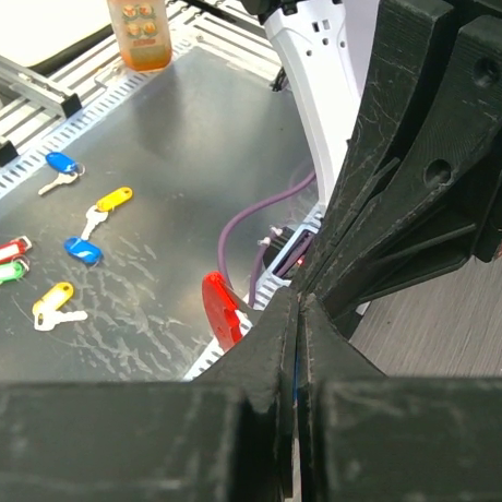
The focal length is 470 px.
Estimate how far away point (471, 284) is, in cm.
59.5
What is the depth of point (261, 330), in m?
0.108
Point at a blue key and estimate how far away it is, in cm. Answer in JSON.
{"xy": [83, 250], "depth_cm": 55.4}
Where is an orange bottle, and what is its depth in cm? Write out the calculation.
Location: (151, 33)
Endpoints: (113, 27), (166, 16)
Size in the image = √((166 - 113)² + (27 - 16)²) = 54 px
True size ≈ 7.6 cm
Depth = focal length × true size / size in the image = 470 × 7.6 / 54 = 66.1 cm
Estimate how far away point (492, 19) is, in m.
0.127
